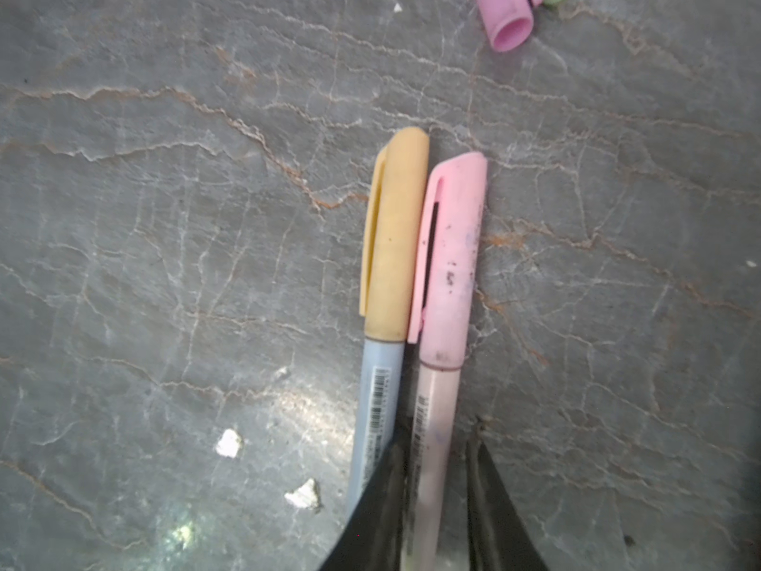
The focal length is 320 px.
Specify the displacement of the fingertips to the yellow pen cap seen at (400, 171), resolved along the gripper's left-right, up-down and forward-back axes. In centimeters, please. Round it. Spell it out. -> One centimetre left, then seven centimetres up, then three centimetres forward
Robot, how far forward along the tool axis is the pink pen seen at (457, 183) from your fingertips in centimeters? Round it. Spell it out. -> Three centimetres
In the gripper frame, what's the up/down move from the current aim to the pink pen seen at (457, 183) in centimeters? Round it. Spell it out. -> Seven centimetres up
